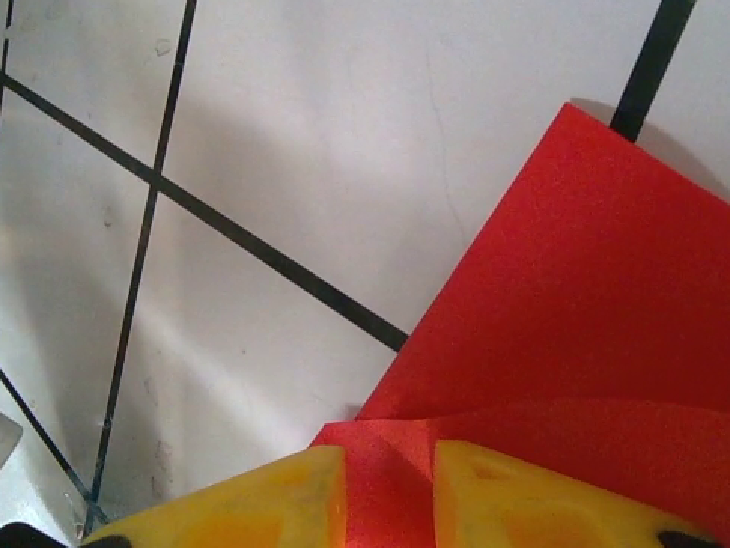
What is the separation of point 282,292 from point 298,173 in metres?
0.024

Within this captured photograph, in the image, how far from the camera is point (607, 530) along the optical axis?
6.4cm

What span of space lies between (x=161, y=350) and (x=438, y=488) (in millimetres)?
87

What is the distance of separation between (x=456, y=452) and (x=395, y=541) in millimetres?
23

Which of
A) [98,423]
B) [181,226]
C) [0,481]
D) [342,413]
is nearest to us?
[342,413]

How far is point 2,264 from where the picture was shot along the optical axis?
0.686ft

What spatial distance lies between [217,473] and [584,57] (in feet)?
0.373

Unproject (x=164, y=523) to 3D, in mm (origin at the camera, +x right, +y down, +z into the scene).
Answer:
(-23, 28, 69)

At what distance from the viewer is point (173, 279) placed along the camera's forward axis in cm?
14.2

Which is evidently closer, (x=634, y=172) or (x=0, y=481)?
(x=634, y=172)

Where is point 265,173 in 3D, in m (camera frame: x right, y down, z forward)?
(-0.020, -0.020, 0.119)

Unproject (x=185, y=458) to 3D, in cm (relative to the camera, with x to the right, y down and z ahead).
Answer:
(-4.3, 4.4, 14.4)

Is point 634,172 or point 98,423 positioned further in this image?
point 98,423

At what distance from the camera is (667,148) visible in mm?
72

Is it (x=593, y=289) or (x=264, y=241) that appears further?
(x=264, y=241)

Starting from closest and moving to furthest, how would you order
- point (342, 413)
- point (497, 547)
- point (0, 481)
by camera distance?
point (497, 547), point (342, 413), point (0, 481)

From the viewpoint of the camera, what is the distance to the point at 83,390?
0.176m

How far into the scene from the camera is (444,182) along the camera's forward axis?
0.093 meters

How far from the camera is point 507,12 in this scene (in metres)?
0.084

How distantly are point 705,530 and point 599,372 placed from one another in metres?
0.020

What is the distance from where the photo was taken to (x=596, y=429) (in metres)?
0.076

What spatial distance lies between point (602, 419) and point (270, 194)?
0.242ft

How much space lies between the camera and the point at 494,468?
80mm
